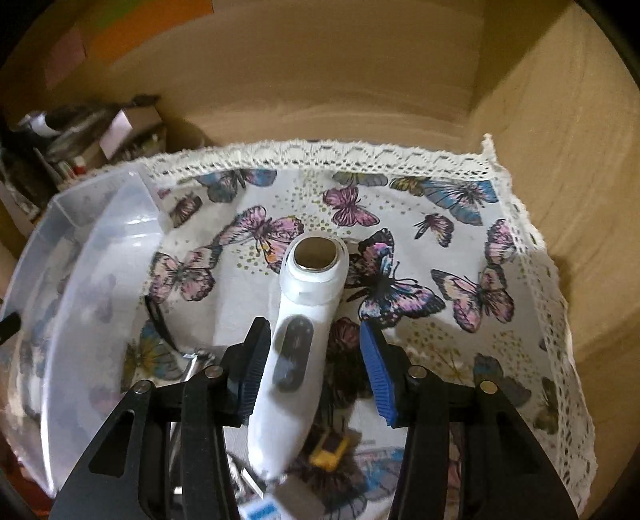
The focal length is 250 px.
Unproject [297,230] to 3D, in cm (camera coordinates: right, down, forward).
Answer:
(-1.3, -2.9, 20.3)

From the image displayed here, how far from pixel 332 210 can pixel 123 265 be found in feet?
0.692

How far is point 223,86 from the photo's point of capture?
0.796ft

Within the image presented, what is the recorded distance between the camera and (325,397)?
13.1 centimetres

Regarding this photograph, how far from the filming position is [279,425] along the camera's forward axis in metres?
0.099

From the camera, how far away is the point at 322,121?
0.284 meters

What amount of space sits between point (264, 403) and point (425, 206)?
204 mm

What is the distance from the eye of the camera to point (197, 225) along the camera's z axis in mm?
214

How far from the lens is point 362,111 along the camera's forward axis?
266mm

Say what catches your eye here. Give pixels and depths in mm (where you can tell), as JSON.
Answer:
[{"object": "white-blue block", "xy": [260, 510]}, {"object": "wooden side wall", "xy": [560, 160]}, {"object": "box", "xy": [100, 256], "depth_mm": 201}]

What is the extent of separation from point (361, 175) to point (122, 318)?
260 mm

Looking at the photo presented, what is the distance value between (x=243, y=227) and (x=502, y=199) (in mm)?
248

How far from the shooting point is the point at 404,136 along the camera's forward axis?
0.283 metres

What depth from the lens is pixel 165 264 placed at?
190 millimetres

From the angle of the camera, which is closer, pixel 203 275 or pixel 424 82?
pixel 203 275

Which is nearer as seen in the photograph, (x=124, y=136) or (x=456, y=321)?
(x=456, y=321)

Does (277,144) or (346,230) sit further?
(277,144)

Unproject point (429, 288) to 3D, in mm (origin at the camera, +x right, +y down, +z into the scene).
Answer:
(84, 16, 165)
